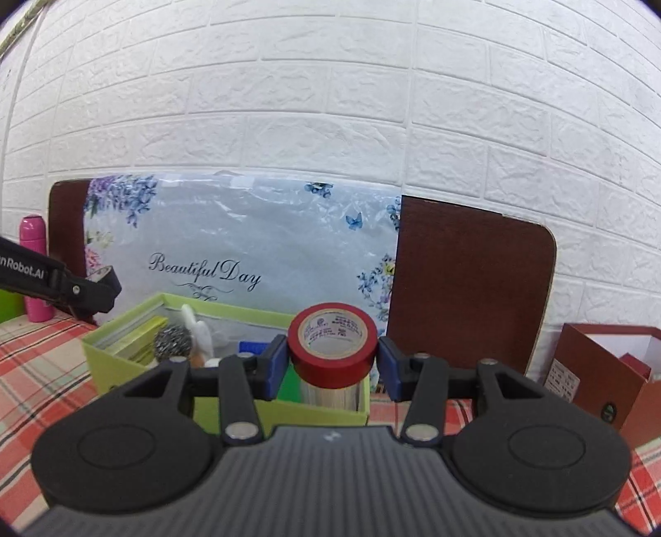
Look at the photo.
(1) From the camera's point of view, which is nearer: the red tape roll or the green box at x=108, y=370?
Solution: the red tape roll
(2) With the gripper opened to 2cm, will the red tape roll fit between the fingers? Yes or no?
Solution: no
(3) how far away is the green box at x=108, y=370 from the red tape roll at x=331, y=338
Solution: about 23cm
